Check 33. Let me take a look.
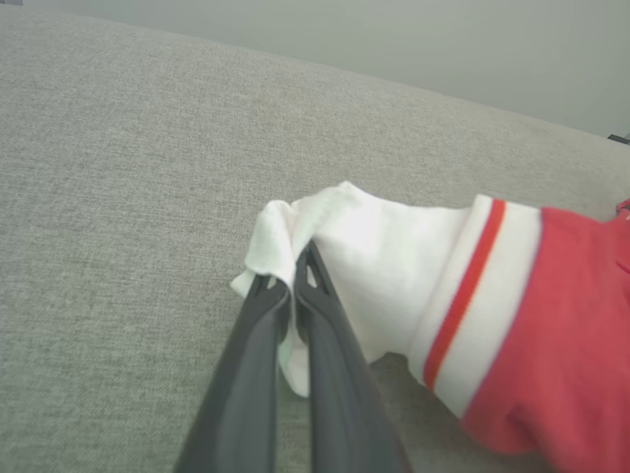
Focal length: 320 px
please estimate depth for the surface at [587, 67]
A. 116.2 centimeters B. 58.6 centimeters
B.
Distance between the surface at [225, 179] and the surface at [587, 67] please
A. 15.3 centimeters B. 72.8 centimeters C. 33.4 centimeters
B.
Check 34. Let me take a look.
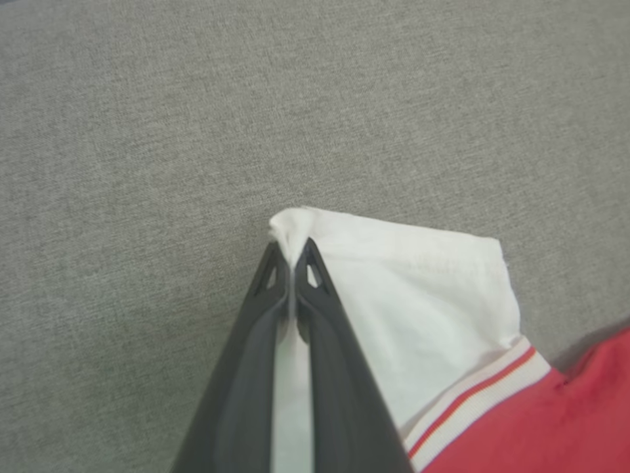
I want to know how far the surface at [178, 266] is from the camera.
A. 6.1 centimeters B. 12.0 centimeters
B.
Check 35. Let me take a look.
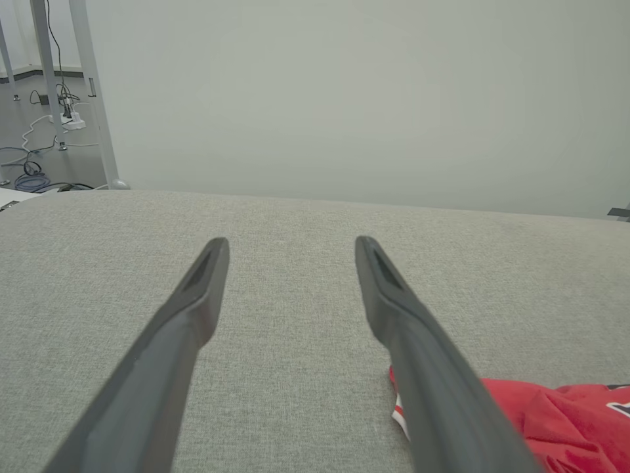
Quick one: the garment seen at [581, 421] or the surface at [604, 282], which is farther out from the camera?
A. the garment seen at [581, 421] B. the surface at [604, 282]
B.
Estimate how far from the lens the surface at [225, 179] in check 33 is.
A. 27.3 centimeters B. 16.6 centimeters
B.
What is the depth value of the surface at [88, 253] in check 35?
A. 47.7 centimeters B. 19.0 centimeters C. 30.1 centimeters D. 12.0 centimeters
C.
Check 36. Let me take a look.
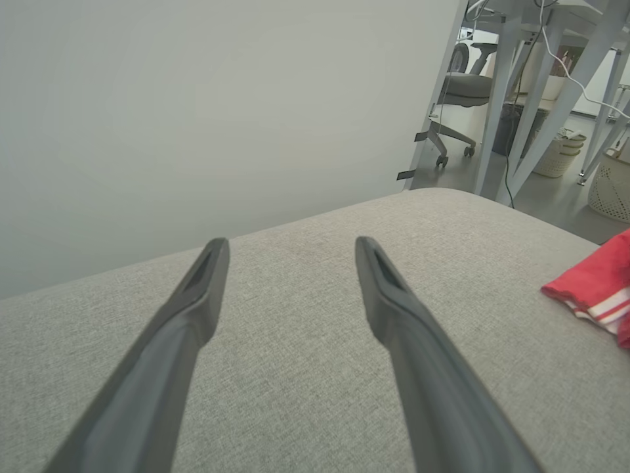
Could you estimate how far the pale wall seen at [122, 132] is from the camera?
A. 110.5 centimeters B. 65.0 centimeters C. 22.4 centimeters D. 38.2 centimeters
D.
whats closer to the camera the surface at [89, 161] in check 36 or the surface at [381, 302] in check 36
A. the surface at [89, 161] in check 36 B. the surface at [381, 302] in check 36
B.
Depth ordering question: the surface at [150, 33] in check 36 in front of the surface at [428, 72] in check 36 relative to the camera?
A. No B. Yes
B.
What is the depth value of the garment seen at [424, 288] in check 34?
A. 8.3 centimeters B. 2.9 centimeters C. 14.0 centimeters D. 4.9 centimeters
C.
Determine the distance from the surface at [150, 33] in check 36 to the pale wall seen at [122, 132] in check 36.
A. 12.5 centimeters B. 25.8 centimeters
A.
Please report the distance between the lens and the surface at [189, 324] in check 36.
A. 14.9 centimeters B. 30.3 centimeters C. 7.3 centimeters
C.
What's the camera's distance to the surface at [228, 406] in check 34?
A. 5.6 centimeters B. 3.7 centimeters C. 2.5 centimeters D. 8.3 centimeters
A.
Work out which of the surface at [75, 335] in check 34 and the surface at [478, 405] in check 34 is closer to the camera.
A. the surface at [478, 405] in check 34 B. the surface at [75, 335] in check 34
B.
